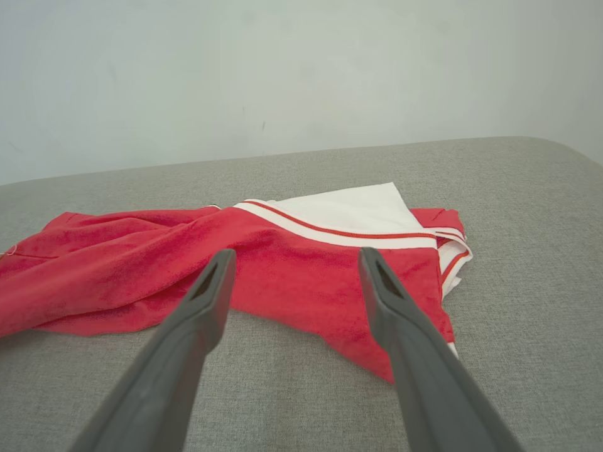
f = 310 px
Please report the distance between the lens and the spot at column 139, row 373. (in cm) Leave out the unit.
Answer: 6.2
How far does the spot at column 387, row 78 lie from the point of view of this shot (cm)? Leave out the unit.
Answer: 57.5
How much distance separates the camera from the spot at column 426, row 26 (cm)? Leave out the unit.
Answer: 52.7
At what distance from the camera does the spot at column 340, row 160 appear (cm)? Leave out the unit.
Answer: 42.8
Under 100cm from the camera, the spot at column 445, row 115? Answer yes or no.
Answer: yes
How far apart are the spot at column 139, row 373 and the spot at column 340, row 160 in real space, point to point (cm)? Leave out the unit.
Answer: 39.6
